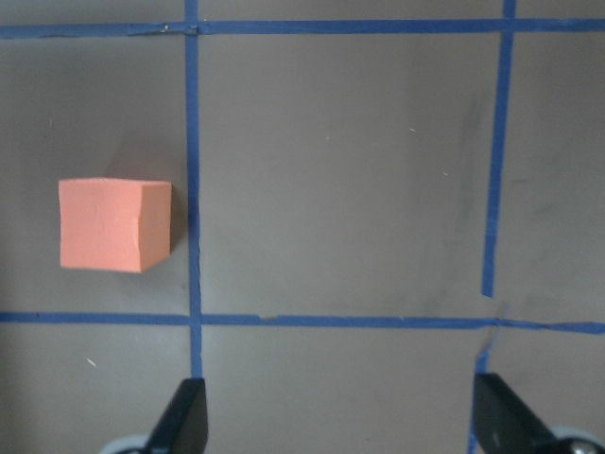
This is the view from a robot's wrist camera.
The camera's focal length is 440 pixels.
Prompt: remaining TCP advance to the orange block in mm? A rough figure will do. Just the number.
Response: 146

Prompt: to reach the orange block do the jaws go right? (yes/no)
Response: no

